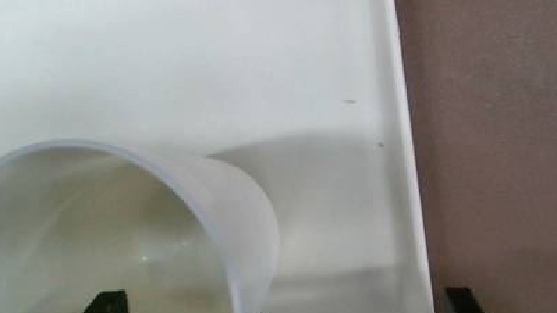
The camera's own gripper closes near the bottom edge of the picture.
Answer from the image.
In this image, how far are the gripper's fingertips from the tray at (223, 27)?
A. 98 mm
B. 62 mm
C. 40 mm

A. 98 mm

